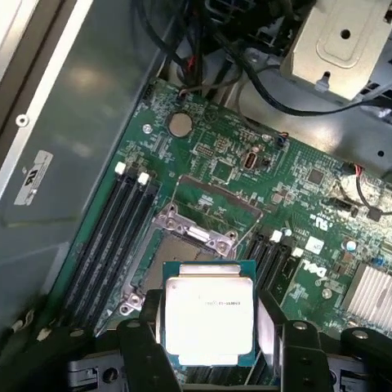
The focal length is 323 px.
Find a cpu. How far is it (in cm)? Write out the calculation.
Location: (210, 313)
Endpoints: (205, 261), (205, 366)
Apparent span = 366 - 261 = 105 px
True span ~ 4.6 cm
Distance from the camera = focal length * true span / apparent span = 323 * 4.6 / 105 = 14.2 cm
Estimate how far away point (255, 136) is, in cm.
27.3
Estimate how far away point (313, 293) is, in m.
0.270
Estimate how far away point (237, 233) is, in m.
0.271
